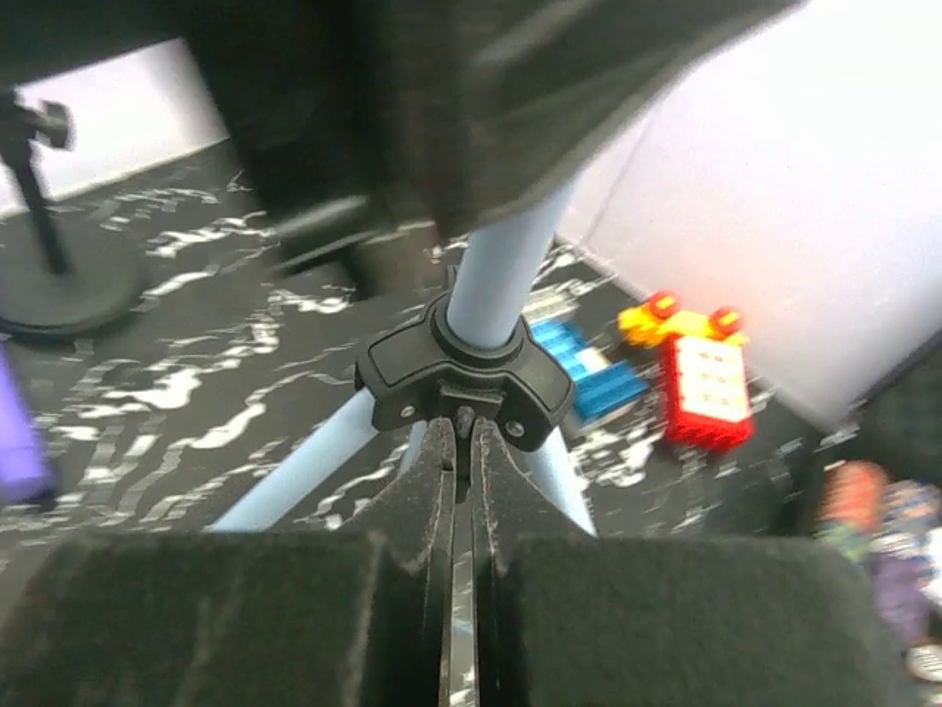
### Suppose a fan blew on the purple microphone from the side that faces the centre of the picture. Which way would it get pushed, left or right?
Left

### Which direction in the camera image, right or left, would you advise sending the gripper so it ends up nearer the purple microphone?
Left

